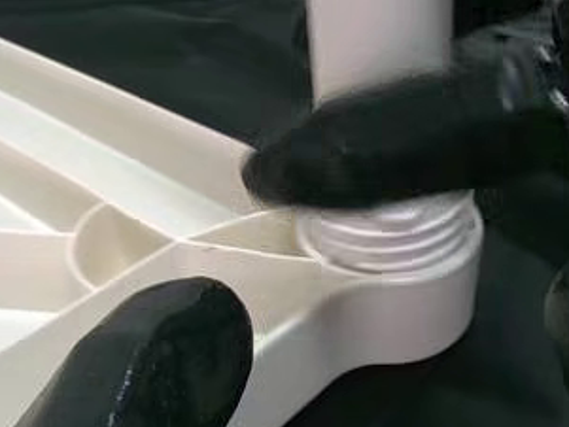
Which one's nearer, the spot at x=394, y=44 or the spot at x=21, y=227? spot at x=394, y=44
Length of the straight line joining the spot at x=220, y=257 and the spot at x=362, y=331? (Unit: millimeters) Roughly is fine. Number only. 43
Depth of the spot at x=552, y=233 from the viewer? (Unit: millimeters) Roughly is fine. Number only. 264
Of the two, the spot at x=322, y=42 and the spot at x=220, y=257, which one is farther back? spot at x=220, y=257
What is the distance between the camera and the spot at x=373, y=163? (Unit: millimeters) Roughly is fine. Number only. 167
How far is the spot at x=362, y=331 from me, looking through this camera? (Unit: millimeters) Roughly is fine. Number only. 209
What is the true 3D distance from the spot at x=373, y=163 to the spot at x=394, y=44? (Unit: millimeters) Roughly is fine. Number only. 27
